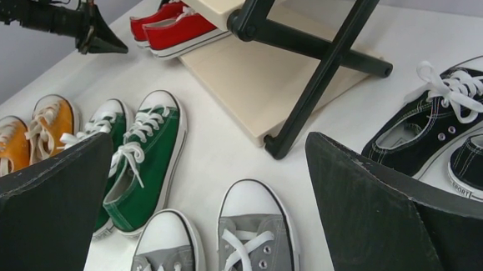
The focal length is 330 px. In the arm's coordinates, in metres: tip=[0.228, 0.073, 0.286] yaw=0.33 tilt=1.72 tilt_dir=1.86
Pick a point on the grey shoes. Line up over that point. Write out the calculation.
Grey shoes: pixel (254, 252)
Going straight down, the gripper lands: below the image
Gap right in the image: about -0.015 m
Gap up in the image: about 0.041 m
Image right, in the arm's axes = (cos(yaw), sin(yaw)) = (cos(0.33), sin(0.33)) = (0.946, 0.324)
Image up, in the arm's axes = (-sin(yaw), cos(yaw)) = (-0.324, 0.946)
Move = gap right * image right + gap up * image up = -0.015 * (0.946, 0.324) + 0.041 * (-0.324, 0.946) = (-0.027, 0.034) m
New position = tip + move = (0.228, 0.073) + (-0.027, 0.034) = (0.201, 0.107) m
Distance to move = sqrt((-0.027)^2 + 0.034^2) = 0.043 m
Lined up before the move (within 0.02 m)? 0.043 >= 0.02, so no
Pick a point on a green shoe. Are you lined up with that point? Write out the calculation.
Green shoe: pixel (145, 160)
Going straight down, the gripper lands: below the image
Gap right in the image: about -0.152 m
Gap up in the image: about 0.181 m
Image right, in the arm's axes = (cos(yaw), sin(yaw)) = (cos(0.33), sin(0.33)) = (0.946, 0.324)
Image up, in the arm's axes = (-sin(yaw), cos(yaw)) = (-0.324, 0.946)
Move = gap right * image right + gap up * image up = -0.152 * (0.946, 0.324) + 0.181 * (-0.324, 0.946) = (-0.202, 0.122) m
New position = tip + move = (0.228, 0.073) + (-0.202, 0.122) = (0.026, 0.195) m
Distance to move = sqrt((-0.202)^2 + 0.122^2) = 0.236 m
Lined up (within 0.02 m)? 0.236 >= 0.02, so no
